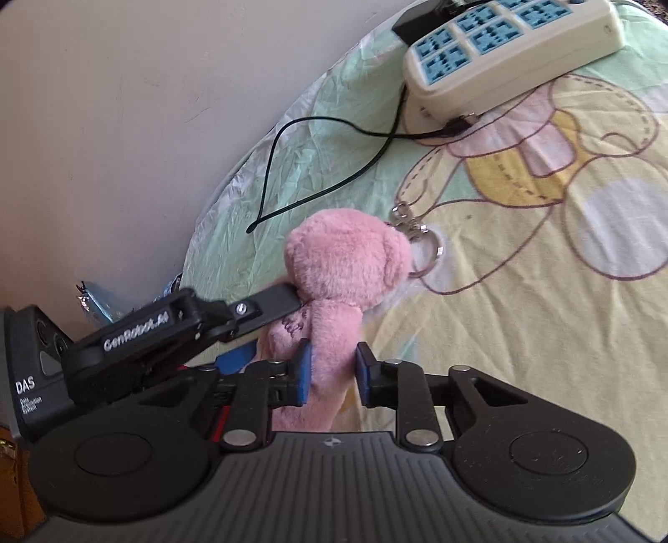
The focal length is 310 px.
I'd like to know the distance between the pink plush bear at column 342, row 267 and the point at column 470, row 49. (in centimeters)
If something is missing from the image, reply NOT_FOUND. Approx. 16.2 cm
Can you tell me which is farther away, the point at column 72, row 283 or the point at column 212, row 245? The point at column 72, row 283
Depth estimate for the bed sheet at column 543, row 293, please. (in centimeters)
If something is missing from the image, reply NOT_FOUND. Approx. 11.2 cm
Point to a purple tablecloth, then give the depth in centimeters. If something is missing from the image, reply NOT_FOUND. NOT_FOUND
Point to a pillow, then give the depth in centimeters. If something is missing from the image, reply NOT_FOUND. NOT_FOUND
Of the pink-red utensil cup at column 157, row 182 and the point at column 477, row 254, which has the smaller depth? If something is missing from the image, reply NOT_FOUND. NOT_FOUND
